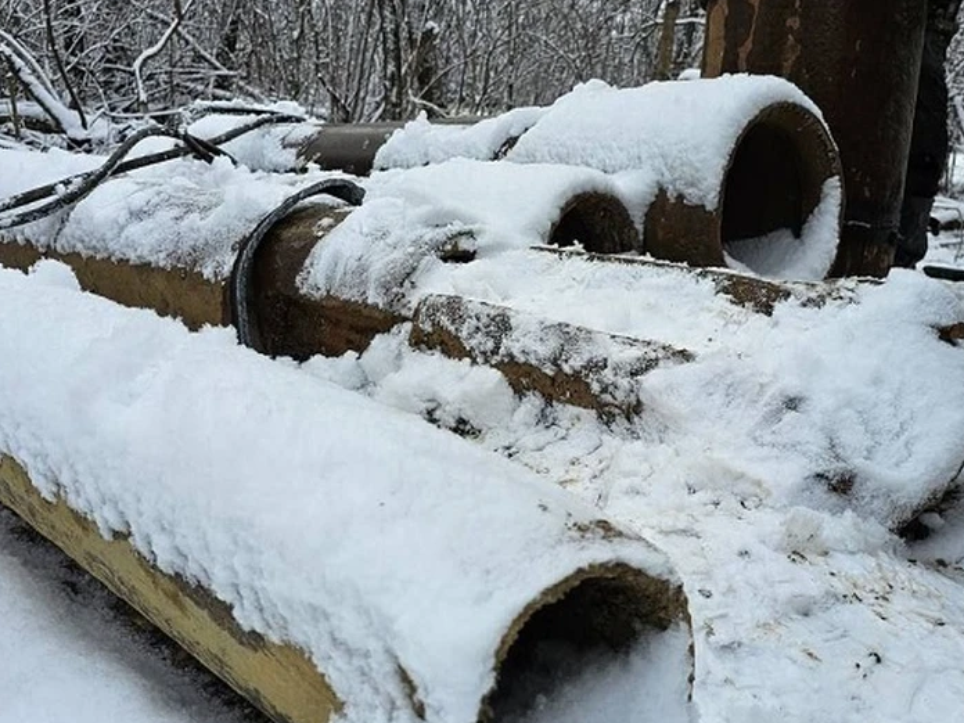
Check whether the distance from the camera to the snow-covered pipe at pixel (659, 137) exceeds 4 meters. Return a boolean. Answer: false
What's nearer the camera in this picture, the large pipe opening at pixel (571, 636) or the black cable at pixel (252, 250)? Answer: the large pipe opening
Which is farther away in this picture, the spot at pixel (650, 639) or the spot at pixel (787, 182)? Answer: the spot at pixel (787, 182)
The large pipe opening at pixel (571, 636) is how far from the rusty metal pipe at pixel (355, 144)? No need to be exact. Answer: ~2.2 meters
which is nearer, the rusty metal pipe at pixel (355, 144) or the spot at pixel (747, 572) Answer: the spot at pixel (747, 572)
